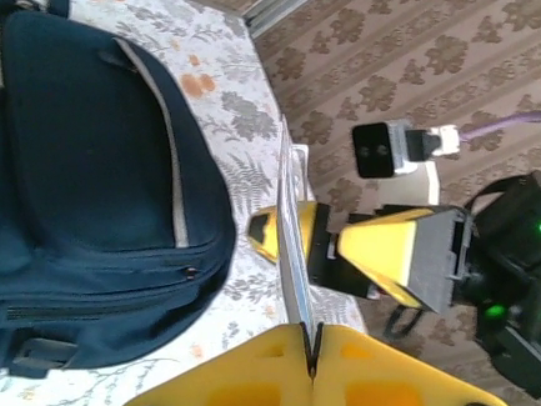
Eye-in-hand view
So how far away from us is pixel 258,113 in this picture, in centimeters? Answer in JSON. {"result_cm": 82.2}
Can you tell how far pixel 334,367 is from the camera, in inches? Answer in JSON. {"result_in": 2.9}
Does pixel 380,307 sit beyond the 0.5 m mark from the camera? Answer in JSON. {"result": true}
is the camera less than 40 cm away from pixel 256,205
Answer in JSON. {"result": false}
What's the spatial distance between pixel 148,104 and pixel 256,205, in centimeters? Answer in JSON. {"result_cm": 32.1}
